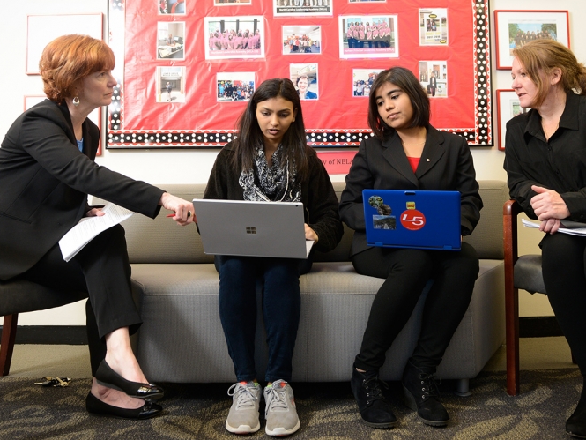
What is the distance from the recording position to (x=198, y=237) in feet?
7.22

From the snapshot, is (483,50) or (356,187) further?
(483,50)

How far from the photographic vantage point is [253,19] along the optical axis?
2477 mm

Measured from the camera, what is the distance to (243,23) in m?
2.48

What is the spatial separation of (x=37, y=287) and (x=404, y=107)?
124 cm

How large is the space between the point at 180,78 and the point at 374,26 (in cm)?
92

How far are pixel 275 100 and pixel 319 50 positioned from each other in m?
0.80

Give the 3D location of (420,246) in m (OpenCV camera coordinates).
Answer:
(0.37, 0.08, 1.56)

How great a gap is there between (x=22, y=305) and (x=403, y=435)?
1047 mm

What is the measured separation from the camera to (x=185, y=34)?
249 cm

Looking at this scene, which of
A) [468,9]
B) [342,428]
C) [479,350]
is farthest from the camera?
[468,9]

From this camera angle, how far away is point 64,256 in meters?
1.43

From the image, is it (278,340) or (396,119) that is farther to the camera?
(396,119)

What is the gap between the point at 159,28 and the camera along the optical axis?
2.49m

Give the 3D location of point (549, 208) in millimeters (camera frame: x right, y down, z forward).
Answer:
(713, -32, 1480)

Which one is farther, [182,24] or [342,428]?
[182,24]

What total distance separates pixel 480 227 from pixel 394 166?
0.60 m

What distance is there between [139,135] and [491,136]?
162cm

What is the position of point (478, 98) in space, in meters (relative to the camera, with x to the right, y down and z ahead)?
(0.85, -0.56, 2.46)

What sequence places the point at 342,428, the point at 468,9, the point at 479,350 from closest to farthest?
the point at 342,428, the point at 479,350, the point at 468,9

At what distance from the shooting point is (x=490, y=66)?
2.47 meters

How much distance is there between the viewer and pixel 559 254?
1450 mm

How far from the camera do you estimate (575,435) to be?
4.24 ft
